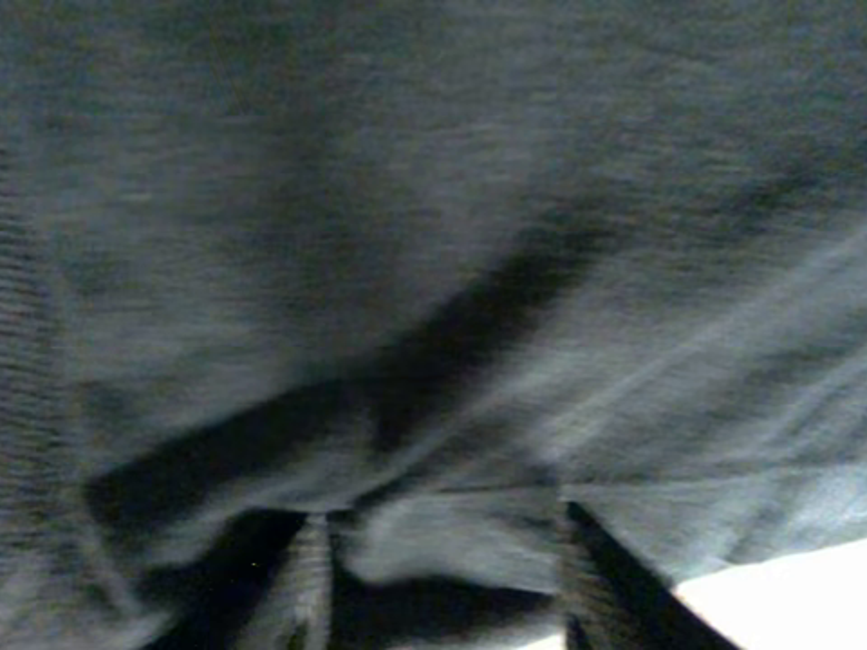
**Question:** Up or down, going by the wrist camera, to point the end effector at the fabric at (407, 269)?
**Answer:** up

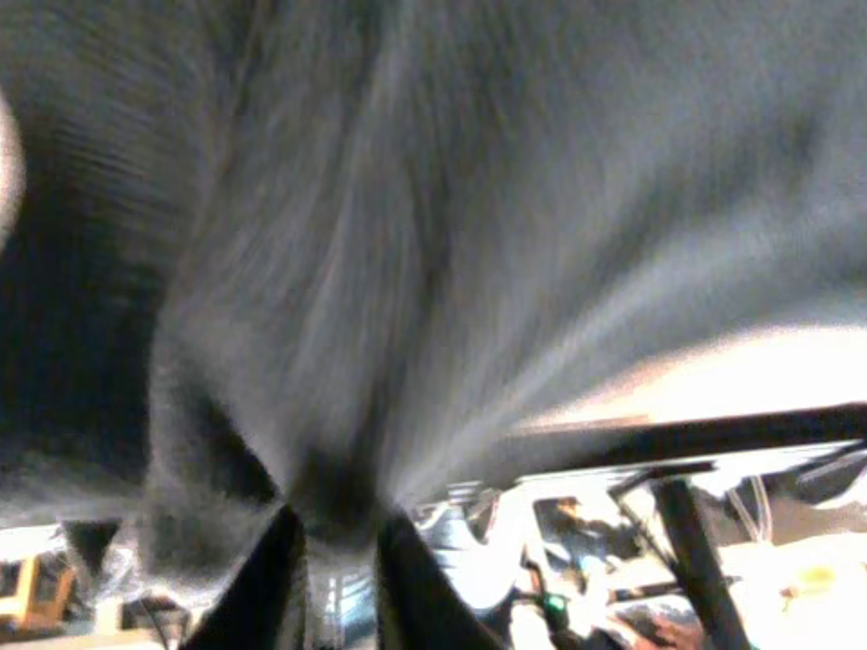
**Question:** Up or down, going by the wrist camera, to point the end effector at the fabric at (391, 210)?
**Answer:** up

